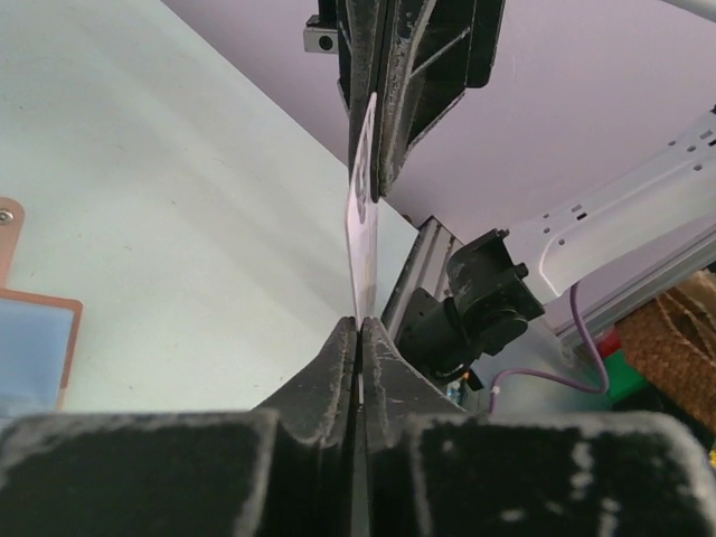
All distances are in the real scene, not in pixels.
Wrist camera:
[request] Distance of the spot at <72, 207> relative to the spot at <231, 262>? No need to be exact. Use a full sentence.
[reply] As the crow flies, the spot at <231, 262> to the spot at <72, 207> is 5 in.
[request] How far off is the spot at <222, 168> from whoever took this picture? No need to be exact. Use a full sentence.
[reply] The spot at <222, 168> appears at a camera distance of 20 in.
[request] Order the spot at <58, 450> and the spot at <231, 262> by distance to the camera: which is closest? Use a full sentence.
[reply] Of the spot at <231, 262> and the spot at <58, 450>, the one nearer the lens is the spot at <58, 450>.
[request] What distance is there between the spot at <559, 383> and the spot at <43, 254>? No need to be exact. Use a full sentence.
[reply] The distance separating the spot at <559, 383> and the spot at <43, 254> is roughly 25 in.
